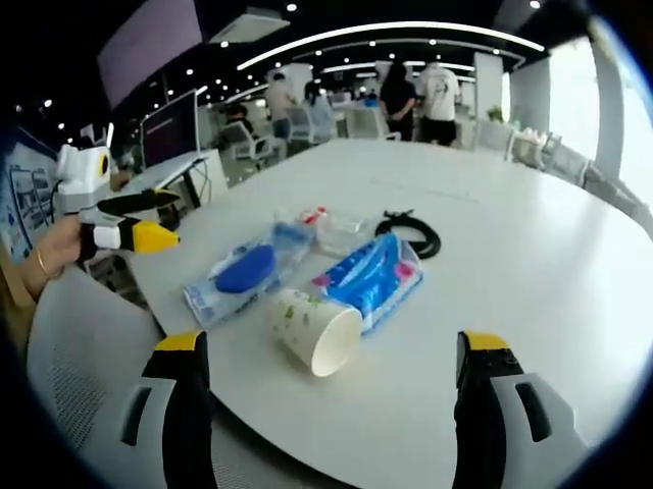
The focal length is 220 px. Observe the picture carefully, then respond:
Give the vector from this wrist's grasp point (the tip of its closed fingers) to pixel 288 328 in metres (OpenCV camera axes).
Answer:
(-0.049, 0.023, 0.051)

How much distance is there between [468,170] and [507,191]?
170 mm

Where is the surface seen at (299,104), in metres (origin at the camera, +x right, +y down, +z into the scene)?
(-0.423, -1.829, 2.475)

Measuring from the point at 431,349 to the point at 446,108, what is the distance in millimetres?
2628

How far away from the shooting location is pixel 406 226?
0.373m

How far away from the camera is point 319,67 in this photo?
3924 millimetres

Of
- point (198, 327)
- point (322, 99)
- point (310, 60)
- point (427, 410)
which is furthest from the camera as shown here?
point (310, 60)

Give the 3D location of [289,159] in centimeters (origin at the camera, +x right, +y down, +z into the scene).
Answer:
(-17.7, -34.4, 86.1)

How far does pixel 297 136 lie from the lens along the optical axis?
2.763 meters

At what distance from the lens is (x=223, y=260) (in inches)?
13.17

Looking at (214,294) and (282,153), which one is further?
(282,153)

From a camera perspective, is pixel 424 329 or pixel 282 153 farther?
pixel 282 153

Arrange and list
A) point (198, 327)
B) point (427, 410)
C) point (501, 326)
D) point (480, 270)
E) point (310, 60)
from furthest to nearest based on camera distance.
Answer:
point (310, 60), point (480, 270), point (198, 327), point (501, 326), point (427, 410)

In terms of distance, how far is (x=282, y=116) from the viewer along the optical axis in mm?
2827

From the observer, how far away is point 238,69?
11.238ft

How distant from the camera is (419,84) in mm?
1838

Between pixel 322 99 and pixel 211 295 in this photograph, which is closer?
pixel 211 295

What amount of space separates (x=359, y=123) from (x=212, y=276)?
8.126 feet

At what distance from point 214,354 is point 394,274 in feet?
0.806

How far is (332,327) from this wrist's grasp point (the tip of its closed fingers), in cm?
3.9

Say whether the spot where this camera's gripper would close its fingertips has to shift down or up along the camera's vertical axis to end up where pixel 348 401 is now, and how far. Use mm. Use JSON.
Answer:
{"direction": "down", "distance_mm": 93}

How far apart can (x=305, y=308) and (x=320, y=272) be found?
12.1cm

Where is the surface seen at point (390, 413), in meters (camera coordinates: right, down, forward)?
(0.053, 0.155, 0.142)

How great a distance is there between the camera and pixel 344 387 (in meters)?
0.170

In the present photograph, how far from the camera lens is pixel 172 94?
2.973 metres

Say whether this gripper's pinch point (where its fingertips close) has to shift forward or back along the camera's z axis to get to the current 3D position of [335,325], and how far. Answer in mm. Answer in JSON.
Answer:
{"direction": "forward", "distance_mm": 37}

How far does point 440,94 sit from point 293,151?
84.39 inches
